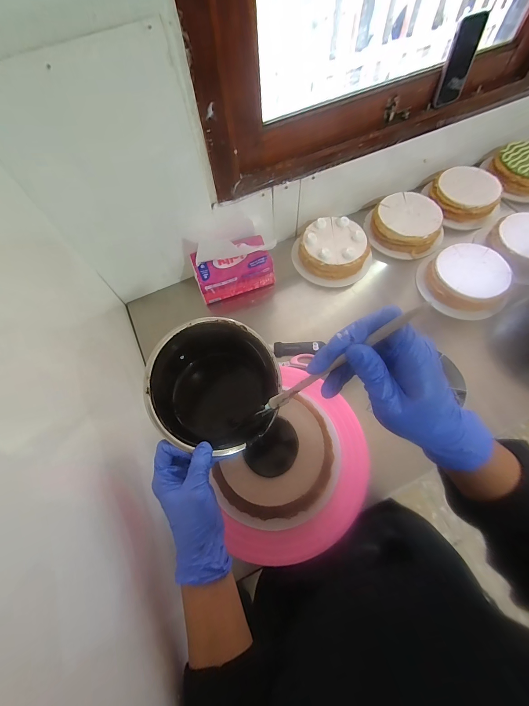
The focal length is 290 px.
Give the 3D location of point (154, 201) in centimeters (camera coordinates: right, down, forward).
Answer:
(-22.8, -31.5, 60.5)

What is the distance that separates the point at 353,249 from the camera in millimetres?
728

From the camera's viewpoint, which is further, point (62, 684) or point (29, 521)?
point (29, 521)

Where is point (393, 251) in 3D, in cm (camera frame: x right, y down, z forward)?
(34.5, -27.2, 77.6)

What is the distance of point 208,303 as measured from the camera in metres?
0.746

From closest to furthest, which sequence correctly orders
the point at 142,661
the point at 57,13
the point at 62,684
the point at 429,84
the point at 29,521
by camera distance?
1. the point at 62,684
2. the point at 29,521
3. the point at 142,661
4. the point at 57,13
5. the point at 429,84

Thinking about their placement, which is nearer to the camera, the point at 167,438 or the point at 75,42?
the point at 167,438

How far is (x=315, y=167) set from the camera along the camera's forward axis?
0.680 metres

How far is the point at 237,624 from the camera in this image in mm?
289

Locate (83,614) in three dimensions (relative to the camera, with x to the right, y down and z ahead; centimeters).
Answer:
(-13.6, 19.6, 21.7)

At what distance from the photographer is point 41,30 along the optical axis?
35.5 centimetres

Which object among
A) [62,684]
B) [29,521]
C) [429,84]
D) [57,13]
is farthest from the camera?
[429,84]

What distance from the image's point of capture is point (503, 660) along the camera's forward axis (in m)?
0.292

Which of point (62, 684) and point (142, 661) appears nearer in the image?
point (62, 684)

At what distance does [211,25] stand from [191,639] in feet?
2.472

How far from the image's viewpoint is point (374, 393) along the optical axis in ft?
0.662

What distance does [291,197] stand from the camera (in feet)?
2.346

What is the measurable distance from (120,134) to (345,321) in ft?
1.872

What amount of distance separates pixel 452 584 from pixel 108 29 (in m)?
0.811

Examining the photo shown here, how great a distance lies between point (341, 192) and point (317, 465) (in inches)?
27.69

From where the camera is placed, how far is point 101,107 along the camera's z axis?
1.462 feet

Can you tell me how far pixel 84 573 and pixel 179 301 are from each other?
618 millimetres

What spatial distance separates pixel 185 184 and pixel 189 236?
11.5cm
